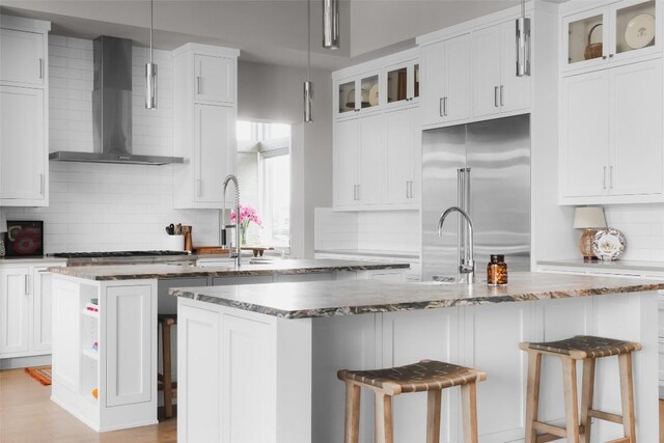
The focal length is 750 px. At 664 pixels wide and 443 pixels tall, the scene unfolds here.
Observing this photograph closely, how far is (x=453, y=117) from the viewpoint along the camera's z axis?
6625 mm

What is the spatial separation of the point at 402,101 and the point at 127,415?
14.6 feet

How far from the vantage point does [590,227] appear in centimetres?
585

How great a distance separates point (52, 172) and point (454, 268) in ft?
12.5

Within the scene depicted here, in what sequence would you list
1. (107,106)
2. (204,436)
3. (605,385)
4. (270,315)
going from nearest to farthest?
(270,315)
(204,436)
(605,385)
(107,106)

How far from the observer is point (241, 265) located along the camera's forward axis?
5.42m

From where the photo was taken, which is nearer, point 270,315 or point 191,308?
point 270,315

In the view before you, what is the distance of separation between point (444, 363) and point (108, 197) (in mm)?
4984

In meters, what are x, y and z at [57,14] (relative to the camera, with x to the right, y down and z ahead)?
(-2.30, -1.74, 6.27)

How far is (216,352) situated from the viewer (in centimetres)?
317

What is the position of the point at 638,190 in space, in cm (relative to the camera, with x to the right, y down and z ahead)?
(220, -22, 537)

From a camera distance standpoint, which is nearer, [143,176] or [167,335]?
[167,335]

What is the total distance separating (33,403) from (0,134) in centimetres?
244

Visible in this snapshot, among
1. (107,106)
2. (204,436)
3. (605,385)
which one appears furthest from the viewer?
(107,106)

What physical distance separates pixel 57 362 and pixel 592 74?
442 cm

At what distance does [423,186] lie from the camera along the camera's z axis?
6957 millimetres

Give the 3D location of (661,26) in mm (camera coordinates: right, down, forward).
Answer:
(2291, -1357, 5195)

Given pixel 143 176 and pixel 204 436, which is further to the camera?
pixel 143 176

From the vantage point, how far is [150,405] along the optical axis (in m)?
4.49

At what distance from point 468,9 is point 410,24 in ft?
2.53

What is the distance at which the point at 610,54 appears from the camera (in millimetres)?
5535

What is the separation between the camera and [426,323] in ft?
11.0

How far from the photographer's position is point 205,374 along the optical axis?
3266mm
